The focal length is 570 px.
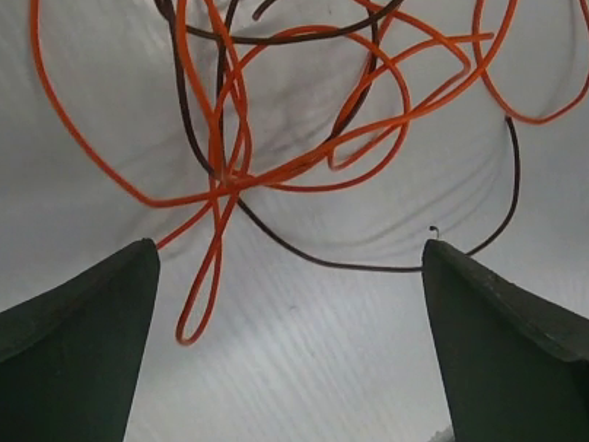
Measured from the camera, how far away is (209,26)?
6.27 inches

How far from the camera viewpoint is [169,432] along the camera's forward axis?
206 millimetres

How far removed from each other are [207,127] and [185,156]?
0.011 m

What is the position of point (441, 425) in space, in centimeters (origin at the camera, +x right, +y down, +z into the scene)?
(6.6, 9.4, 26.6)

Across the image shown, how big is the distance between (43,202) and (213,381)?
8.8cm

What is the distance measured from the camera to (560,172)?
0.237 metres

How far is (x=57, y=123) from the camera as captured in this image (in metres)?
0.153

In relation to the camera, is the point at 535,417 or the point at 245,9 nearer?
the point at 535,417

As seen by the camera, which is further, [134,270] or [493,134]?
[493,134]

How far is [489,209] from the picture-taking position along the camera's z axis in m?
0.228

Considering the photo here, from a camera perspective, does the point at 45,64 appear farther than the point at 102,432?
Yes

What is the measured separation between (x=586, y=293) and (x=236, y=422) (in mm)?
176

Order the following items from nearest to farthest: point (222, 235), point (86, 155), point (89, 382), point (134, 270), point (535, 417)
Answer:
point (535, 417) → point (89, 382) → point (134, 270) → point (86, 155) → point (222, 235)

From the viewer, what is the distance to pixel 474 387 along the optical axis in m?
0.117

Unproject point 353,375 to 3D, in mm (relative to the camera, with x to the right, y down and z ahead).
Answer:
(22, 62, 232)

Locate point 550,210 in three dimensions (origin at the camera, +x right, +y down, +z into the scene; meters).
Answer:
(0.108, -0.004, 0.243)

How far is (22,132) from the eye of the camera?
15.0cm

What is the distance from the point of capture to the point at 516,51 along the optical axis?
20.5 centimetres

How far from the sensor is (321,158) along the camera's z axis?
18.8cm

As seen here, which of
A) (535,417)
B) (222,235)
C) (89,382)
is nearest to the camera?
(535,417)

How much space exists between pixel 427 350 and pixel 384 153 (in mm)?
94

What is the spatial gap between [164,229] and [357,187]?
6.8cm

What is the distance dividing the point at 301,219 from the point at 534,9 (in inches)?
4.51
